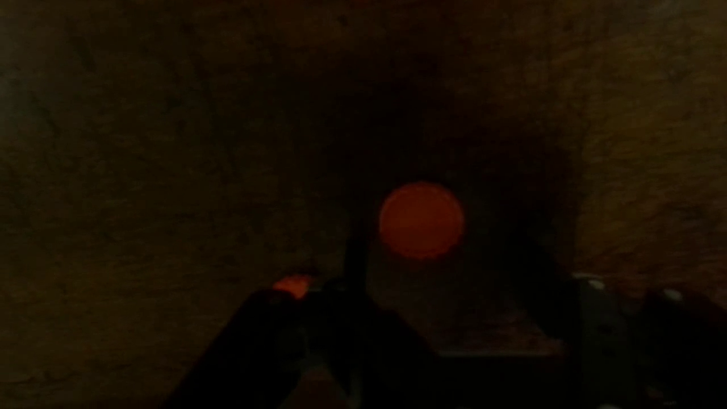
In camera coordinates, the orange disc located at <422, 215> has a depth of 152 mm.
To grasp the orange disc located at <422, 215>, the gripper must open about 31 mm.
